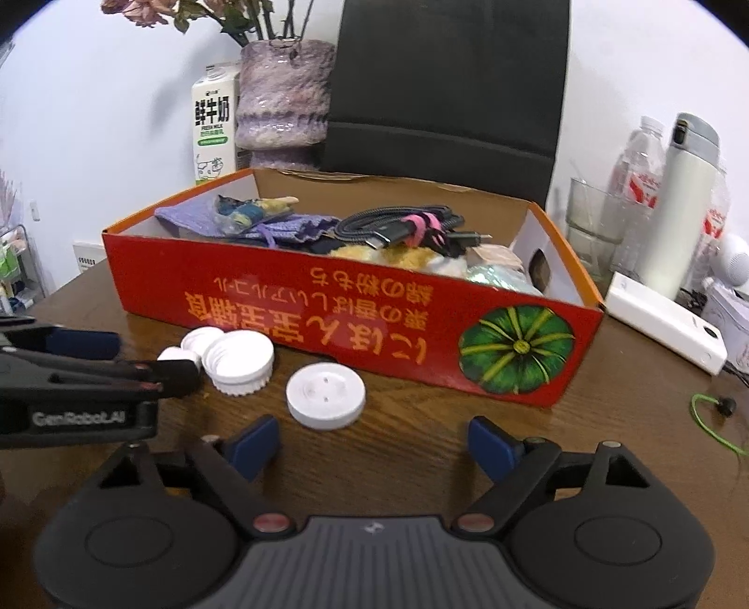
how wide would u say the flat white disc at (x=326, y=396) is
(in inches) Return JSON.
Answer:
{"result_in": 1.6}
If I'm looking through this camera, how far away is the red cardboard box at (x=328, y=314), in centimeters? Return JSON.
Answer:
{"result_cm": 18.0}
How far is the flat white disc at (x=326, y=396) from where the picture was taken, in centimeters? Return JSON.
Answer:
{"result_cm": 17.3}
